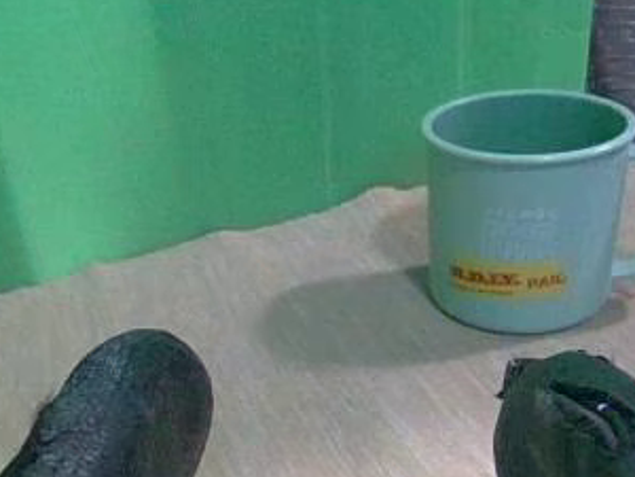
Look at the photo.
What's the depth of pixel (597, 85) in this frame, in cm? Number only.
60.5
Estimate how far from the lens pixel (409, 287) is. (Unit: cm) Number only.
40.1
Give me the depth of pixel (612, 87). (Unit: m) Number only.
0.601
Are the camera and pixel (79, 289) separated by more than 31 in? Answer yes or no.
no
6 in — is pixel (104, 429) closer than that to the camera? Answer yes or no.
yes
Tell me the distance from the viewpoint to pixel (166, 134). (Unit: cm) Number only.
43.1
